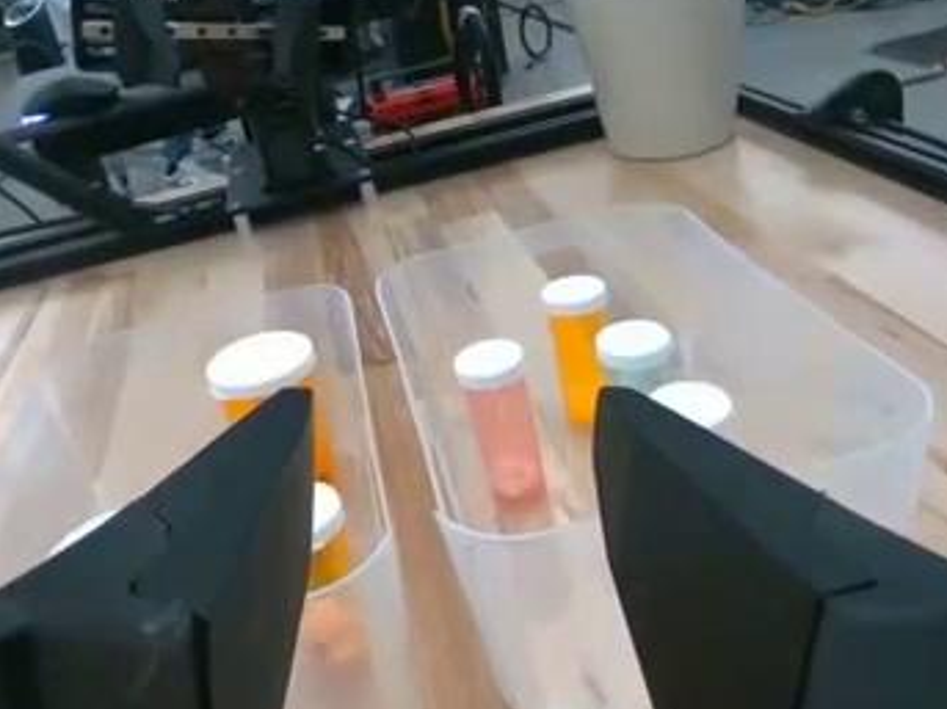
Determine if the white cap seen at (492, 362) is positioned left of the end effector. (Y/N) N
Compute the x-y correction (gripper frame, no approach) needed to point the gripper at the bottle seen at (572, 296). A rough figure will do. right 8 centimeters; down 9 centimeters
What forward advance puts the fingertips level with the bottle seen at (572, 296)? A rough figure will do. 26 centimeters
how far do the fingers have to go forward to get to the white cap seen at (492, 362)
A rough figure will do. 22 centimeters
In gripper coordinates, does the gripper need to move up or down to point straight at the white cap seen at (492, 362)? down
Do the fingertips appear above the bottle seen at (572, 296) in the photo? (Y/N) N
